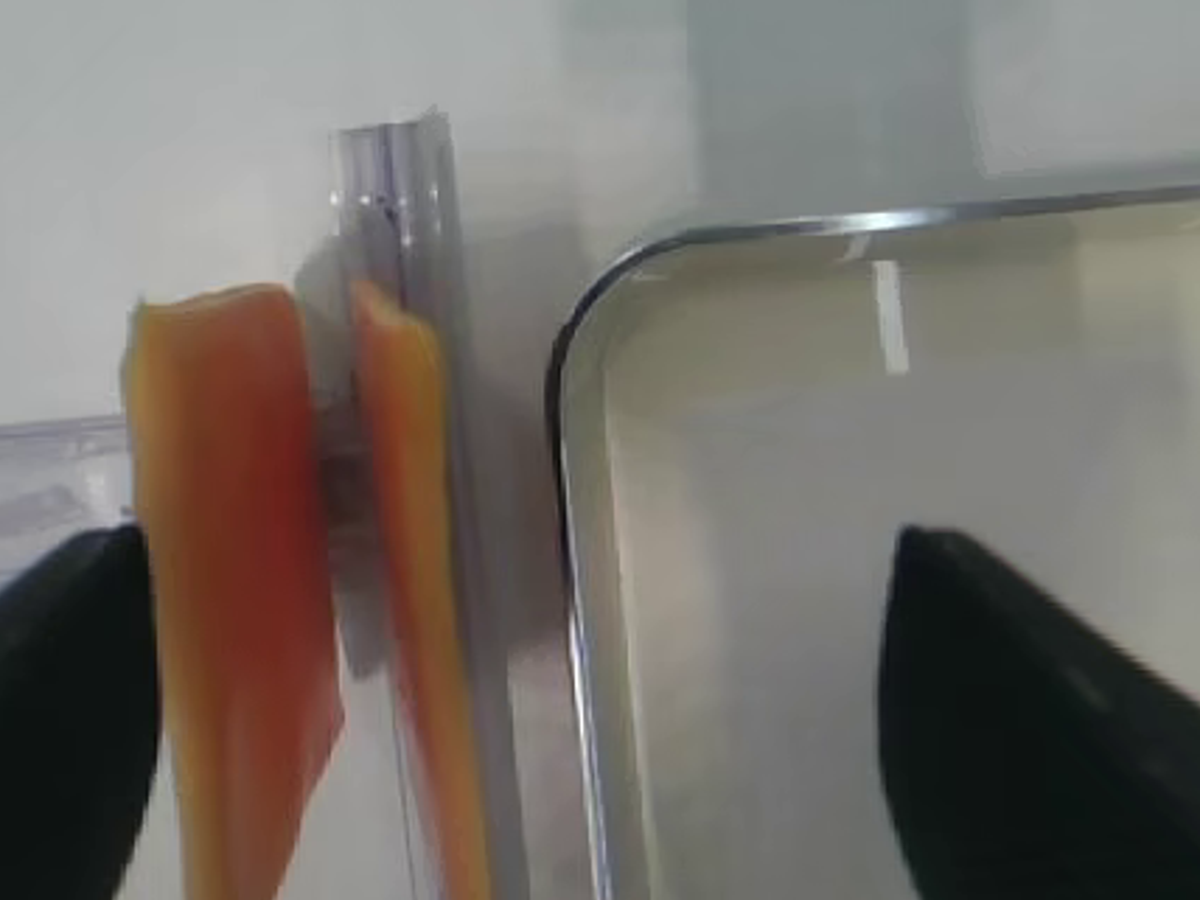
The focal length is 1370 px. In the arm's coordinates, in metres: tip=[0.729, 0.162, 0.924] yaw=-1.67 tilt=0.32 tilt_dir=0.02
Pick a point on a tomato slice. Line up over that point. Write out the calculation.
Tomato slice: at (231, 514)
Going straight down, the gripper lands at: (537, 373)
Offset right in the picture ≈ -0.040 m
Offset up in the picture ≈ -0.009 m
Picture right, in the arm's axes = (cos(yaw), sin(yaw)) = (cos(-1.67), sin(-1.67)) = (-0.099, -0.995)
Picture up, in the arm's axes = (-sin(yaw), cos(yaw)) = (0.995, -0.099)
Move = offset right × picture right + offset up × picture up = -0.040 × (-0.099, -0.995) + (-0.009) × (0.995, -0.099) = (-0.005, 0.041) m
Target = tip + move = (0.729, 0.162) + (-0.005, 0.041) = (0.724, 0.203) m
Distance to move = √((-0.005)² + 0.041²) = 0.041 m
Lined up already (within 0.02 m)? 0.041 ≥ 0.02, so no
